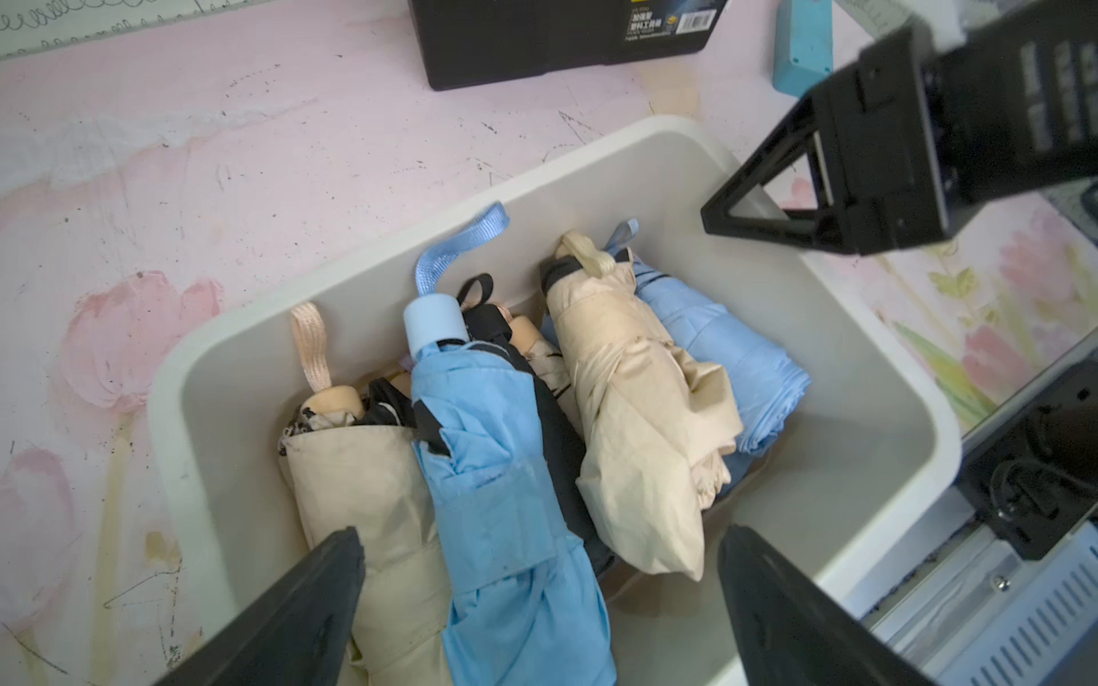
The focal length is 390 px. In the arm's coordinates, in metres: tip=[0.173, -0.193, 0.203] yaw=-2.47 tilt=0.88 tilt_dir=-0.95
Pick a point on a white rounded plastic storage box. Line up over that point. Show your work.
White rounded plastic storage box: at (195, 379)
Spot straight below the gripper: (534, 538)
Error right in the image ≈ -0.138 m
Error up in the image ≈ 0.056 m
Image right, in the arm's axes = (cos(yaw), sin(yaw)) = (cos(-2.47), sin(-2.47)) = (-0.783, -0.622)
Image up, in the arm's axes = (-sin(yaw), cos(yaw)) = (0.622, -0.783)
Move = error right * image right + error up * image up = -0.138 * (-0.783, -0.622) + 0.056 * (0.622, -0.783) = (0.143, 0.042) m
Target = tip + move = (0.173, -0.193) + (0.143, 0.042) = (0.316, -0.151) m
Length of the move = sqrt(0.143^2 + 0.042^2) = 0.149 m
Lined up to begin with (within 0.02 m)? 0.149 >= 0.02, so no
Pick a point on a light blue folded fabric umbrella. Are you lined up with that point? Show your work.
Light blue folded fabric umbrella: at (486, 474)
Spot straight below the gripper: (534, 538)
Error right in the image ≈ -0.019 m
Error up in the image ≈ 0.021 m
Image right, in the arm's axes = (cos(yaw), sin(yaw)) = (cos(-2.47), sin(-2.47)) = (-0.783, -0.622)
Image up, in the arm's axes = (-sin(yaw), cos(yaw)) = (0.622, -0.783)
Move = error right * image right + error up * image up = -0.019 * (-0.783, -0.622) + 0.021 * (0.622, -0.783) = (0.028, -0.005) m
Target = tip + move = (0.173, -0.193) + (0.028, -0.005) = (0.201, -0.198) m
Length of the move = sqrt(0.028^2 + (-0.005)^2) = 0.028 m
Lined up (within 0.02 m)? 0.028 >= 0.02, so no
